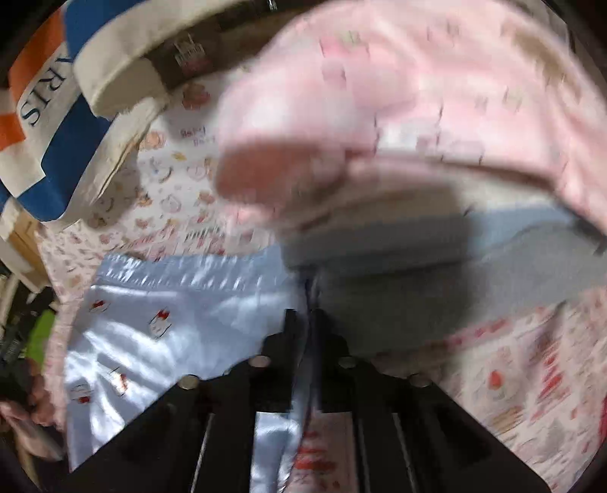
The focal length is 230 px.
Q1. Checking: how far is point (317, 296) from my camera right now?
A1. About 13 centimetres

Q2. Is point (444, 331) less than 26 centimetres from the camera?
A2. Yes

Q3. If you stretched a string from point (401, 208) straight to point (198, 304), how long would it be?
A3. About 17 centimetres

